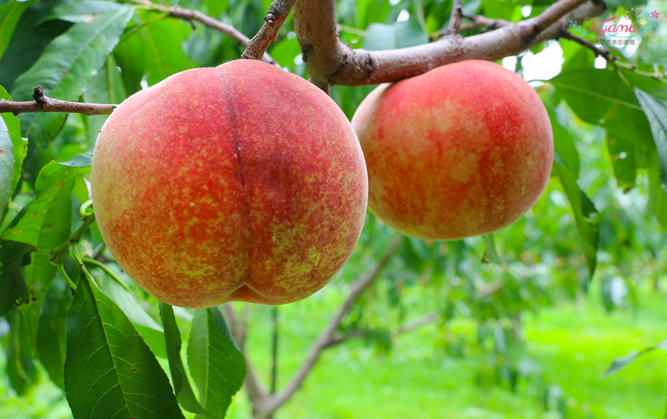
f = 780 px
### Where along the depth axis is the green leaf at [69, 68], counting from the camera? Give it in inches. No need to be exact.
That's 12 in.

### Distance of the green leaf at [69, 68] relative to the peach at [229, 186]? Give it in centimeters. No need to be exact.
Close to 12 cm.

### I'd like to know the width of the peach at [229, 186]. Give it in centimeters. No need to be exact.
8 cm

